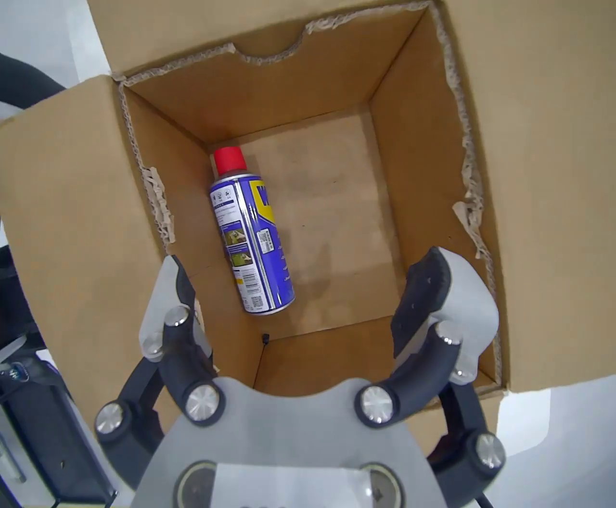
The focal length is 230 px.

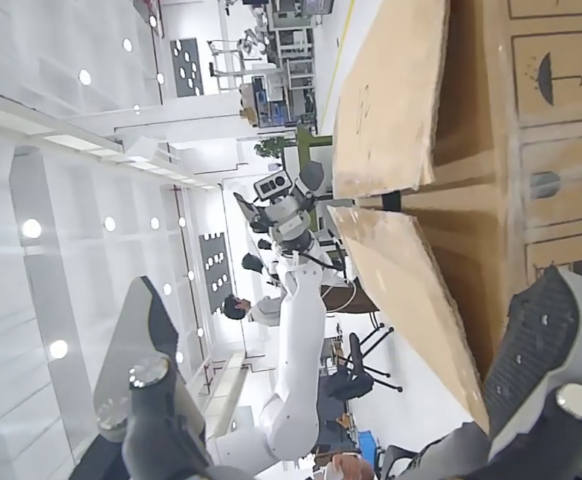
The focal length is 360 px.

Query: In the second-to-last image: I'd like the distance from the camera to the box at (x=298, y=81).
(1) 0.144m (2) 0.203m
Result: 2
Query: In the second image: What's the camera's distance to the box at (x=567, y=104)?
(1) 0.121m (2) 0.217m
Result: 1
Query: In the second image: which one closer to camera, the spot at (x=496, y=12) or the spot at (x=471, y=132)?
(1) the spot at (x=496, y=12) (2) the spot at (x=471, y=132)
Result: 1
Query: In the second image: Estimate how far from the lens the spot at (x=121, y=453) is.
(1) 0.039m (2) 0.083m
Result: 2
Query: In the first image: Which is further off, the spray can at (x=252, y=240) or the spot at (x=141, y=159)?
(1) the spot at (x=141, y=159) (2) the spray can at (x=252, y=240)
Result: 2
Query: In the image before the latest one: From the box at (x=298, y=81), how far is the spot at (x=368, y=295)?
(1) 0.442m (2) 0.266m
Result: 2
